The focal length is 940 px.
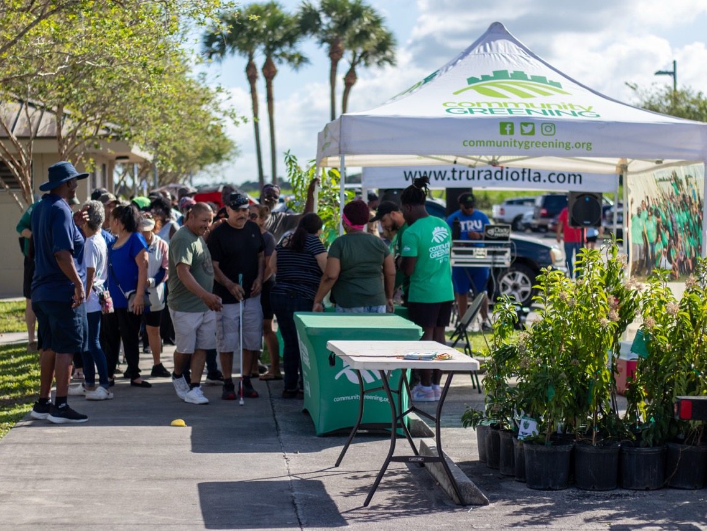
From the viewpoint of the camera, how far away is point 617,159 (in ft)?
39.9

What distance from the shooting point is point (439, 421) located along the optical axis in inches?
228

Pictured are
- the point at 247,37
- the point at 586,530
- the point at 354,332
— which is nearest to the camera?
the point at 586,530

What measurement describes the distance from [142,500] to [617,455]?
293 centimetres

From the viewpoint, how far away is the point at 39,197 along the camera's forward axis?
66.4ft

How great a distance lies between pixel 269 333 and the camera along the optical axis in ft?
32.4

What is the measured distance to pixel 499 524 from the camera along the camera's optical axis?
5260 mm

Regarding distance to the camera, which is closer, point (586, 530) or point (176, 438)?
point (586, 530)

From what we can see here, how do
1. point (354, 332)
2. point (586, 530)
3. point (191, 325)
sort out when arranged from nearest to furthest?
point (586, 530), point (354, 332), point (191, 325)

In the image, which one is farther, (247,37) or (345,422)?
(247,37)

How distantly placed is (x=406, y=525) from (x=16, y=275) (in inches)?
674

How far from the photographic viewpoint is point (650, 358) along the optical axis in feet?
19.9

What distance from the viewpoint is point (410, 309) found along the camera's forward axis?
883 cm

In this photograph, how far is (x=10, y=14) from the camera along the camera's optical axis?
10827 mm

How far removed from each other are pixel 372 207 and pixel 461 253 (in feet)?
9.09

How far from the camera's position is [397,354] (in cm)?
576

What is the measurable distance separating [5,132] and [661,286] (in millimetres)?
15374

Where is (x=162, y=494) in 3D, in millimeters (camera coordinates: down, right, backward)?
(1406, -1173, -5759)

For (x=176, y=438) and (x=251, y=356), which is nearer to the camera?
(x=176, y=438)

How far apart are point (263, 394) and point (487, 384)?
329cm

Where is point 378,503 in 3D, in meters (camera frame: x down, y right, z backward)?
(1.44, 0.15, -5.67)

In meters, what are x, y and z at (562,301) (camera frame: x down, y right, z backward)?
(0.23, 1.34, -6.04)

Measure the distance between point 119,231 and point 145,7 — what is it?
315 centimetres
